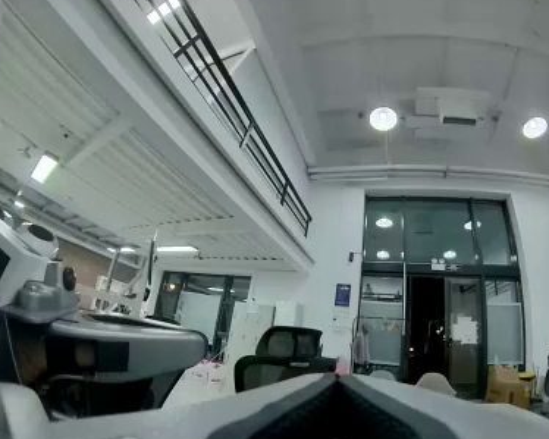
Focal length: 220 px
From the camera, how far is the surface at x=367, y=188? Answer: Close to 203 inches.
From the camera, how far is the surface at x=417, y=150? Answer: Close to 196 inches.
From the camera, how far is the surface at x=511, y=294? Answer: Close to 109 inches.
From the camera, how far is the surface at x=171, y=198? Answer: Close to 134 inches.
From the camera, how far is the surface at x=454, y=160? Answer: Close to 178 inches.
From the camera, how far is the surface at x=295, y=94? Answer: Close to 181 inches.
